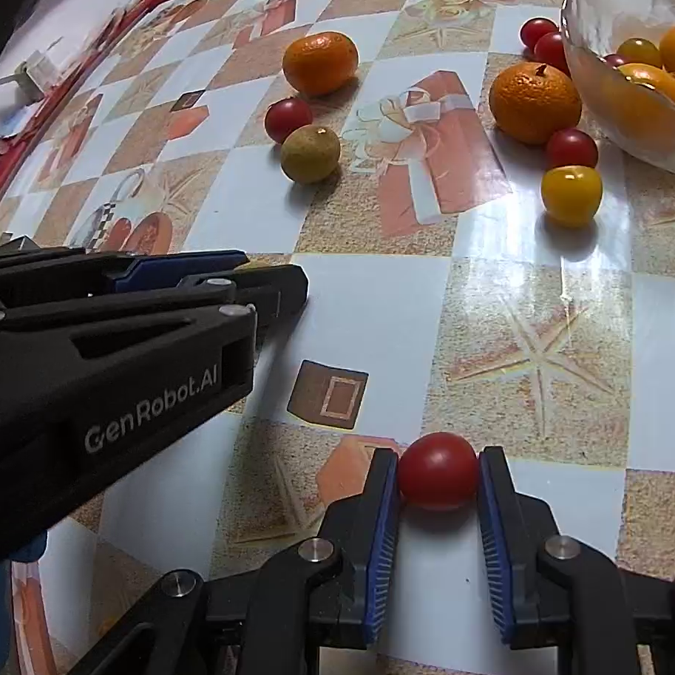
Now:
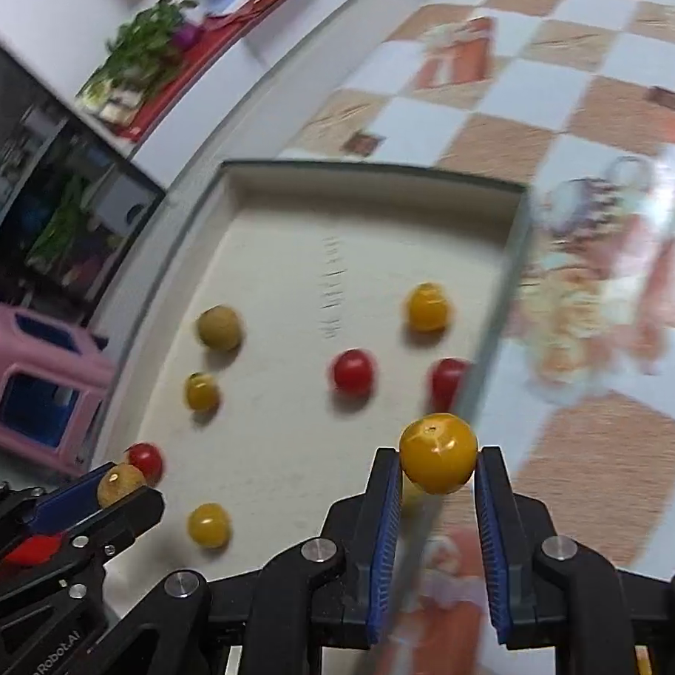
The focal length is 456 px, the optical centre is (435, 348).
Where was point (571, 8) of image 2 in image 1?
[159, 55]
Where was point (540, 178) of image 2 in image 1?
[75, 222]
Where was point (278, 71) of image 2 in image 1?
hidden
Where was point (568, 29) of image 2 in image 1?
[146, 77]
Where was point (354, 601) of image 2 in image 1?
on the gripper
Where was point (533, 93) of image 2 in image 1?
[97, 150]
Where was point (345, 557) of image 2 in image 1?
on the gripper
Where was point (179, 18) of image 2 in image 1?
out of view
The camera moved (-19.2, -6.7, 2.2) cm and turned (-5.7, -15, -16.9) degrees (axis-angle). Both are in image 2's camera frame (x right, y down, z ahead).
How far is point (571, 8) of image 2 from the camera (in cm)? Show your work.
In image 1: (159, 55)
Lens distortion: too large to triangulate
Estimated depth ≈ 28.7 cm
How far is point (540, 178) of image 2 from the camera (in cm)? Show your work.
In image 1: (75, 222)
Lens distortion: too large to triangulate
Estimated depth ≈ 23.4 cm
